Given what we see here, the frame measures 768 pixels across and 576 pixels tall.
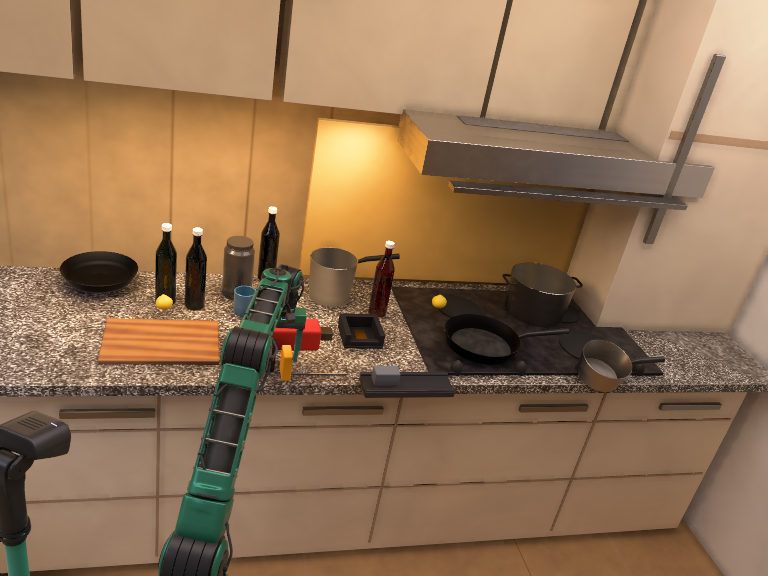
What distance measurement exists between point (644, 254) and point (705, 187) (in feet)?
1.06

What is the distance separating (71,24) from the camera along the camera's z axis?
2.16m

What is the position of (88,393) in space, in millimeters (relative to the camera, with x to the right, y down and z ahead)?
(-863, 308, 2037)

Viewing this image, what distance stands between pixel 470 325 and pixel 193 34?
1404 mm

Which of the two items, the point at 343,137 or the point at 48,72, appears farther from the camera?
the point at 343,137

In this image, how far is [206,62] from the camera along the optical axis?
2292 millimetres

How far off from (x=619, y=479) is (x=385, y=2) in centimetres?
208.1

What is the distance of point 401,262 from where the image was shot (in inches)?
111.91

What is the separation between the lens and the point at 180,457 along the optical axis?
91.93 inches

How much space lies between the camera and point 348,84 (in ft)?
7.97

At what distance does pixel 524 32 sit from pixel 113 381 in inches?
70.95

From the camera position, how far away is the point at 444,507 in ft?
9.02

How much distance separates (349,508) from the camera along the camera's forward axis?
2636 mm

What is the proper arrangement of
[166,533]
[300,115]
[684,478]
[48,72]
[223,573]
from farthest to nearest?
[684,478]
[300,115]
[166,533]
[48,72]
[223,573]

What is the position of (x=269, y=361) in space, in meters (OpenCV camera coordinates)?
(-0.263, 0.169, 1.603)

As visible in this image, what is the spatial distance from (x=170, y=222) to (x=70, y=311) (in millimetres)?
639

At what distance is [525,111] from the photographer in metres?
2.62

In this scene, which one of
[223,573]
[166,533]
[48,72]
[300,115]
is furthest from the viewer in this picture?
[300,115]

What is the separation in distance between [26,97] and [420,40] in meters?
1.41

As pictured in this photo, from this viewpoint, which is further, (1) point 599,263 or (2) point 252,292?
(1) point 599,263

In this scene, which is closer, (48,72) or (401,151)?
(48,72)

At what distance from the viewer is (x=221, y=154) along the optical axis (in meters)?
2.74

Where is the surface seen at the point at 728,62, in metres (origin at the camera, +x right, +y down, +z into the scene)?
(1.160, -0.759, 2.348)
